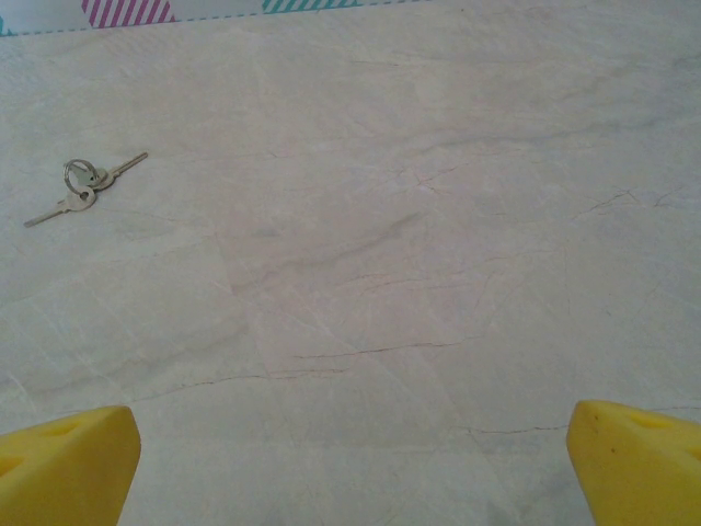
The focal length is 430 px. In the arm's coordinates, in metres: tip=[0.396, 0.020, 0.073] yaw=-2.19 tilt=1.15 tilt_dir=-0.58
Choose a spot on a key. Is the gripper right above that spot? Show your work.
Key: at (84, 192)
Spot straight below the gripper: (367, 490)
Error right in the picture ~ -0.157 m
Error up in the picture ~ 0.157 m
Picture right, in the arm's axes = (cos(yaw), sin(yaw)) = (cos(-2.19), sin(-2.19)) = (-0.580, -0.814)
Picture up, in the arm's axes = (-sin(yaw), cos(yaw)) = (0.814, -0.580)
Move = error right * picture right + error up * picture up = -0.157 * (-0.580, -0.814) + 0.157 * (0.814, -0.580) = (0.219, 0.037) m
Target = tip + move = (0.396, 0.020) + (0.219, 0.037) = (0.615, 0.057) m
Distance to move = sqrt(0.219**2 + 0.037**2) = 0.222 m
Lined up (within 0.02 m)? 0.222 >= 0.02, so no
